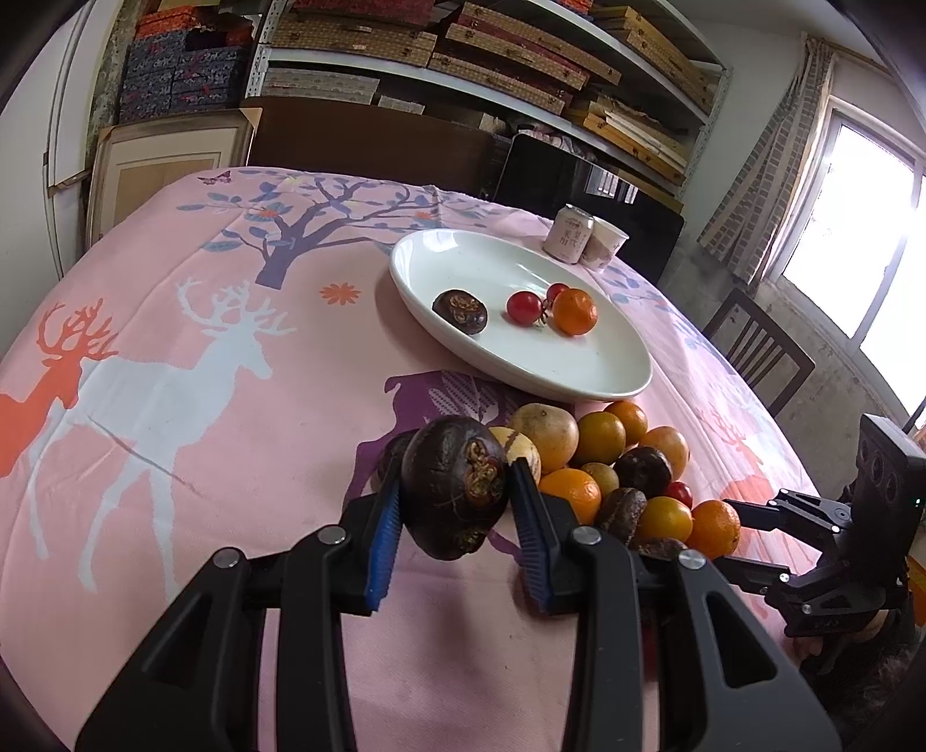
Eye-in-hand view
width (the dark fruit @ (x=451, y=497)): 0.033 metres.
estimated depth of the dark fruit @ (x=451, y=497): 0.097 metres.
the paper cup @ (x=606, y=241) vs the white plate @ (x=606, y=364) closest: The white plate.
